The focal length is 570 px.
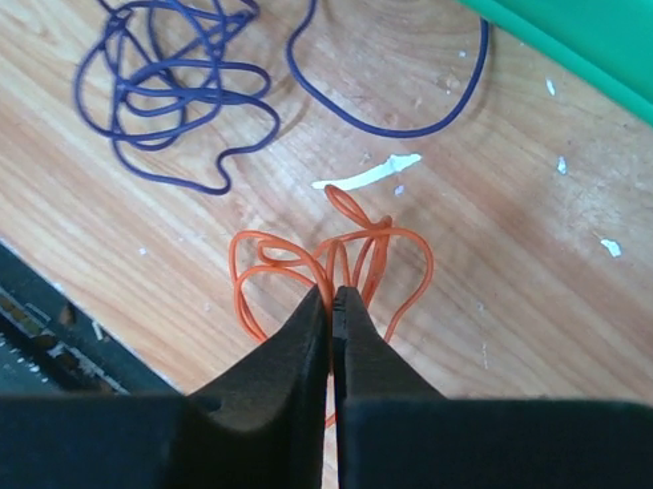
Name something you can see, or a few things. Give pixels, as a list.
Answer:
- small orange cable (258,269)
- loose purple cable (166,83)

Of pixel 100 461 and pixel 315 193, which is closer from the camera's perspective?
pixel 100 461

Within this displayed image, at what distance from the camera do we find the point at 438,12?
150 mm

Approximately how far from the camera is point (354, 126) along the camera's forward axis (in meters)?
0.167

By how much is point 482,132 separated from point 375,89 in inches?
1.28

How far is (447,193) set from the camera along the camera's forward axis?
163 mm

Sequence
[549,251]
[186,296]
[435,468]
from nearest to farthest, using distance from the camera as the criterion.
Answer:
[435,468]
[549,251]
[186,296]

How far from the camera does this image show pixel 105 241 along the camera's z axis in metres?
0.208

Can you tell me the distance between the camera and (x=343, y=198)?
0.173 m

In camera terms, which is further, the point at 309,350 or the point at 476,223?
the point at 476,223

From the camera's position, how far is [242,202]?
185 mm

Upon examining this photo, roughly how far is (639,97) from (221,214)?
0.127 m

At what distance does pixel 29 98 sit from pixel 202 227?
7.6 centimetres

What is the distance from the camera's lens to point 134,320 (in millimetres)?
214

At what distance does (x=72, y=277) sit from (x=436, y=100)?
148 mm

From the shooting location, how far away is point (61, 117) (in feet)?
0.652

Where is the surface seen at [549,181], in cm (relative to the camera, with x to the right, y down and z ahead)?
(6.1, -1.7, 15.3)

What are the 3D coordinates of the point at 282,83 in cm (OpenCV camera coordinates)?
(-1.3, -4.8, 17.0)
